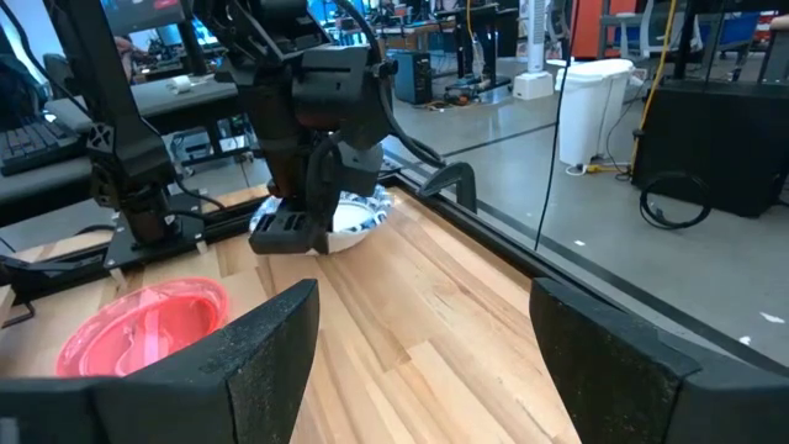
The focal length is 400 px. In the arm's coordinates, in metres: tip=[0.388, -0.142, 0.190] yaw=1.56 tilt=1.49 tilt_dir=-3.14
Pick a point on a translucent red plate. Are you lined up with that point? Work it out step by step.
Translucent red plate: at (146, 323)
Spot straight below the gripper: below the image
Gap right in the image ≈ -0.297 m
Gap up in the image ≈ 0.244 m
Image right, in the arm's axes = (cos(yaw), sin(yaw)) = (cos(1.56), sin(1.56)) = (0.011, 1.000)
Image up, in the arm's axes = (-sin(yaw), cos(yaw)) = (-1.000, 0.011)
Move = gap right × image right + gap up × image up = -0.297 × (0.011, 1.000) + 0.244 × (-1.000, 0.011) = (-0.247, -0.294) m
Goal = tip + move = (0.388, -0.142) + (-0.247, -0.294) = (0.141, -0.436) m
Length of the move = √((-0.247)² + (-0.294)²) = 0.384 m
Lined up (within 0.02 m)? 0.384 ≥ 0.02, so no
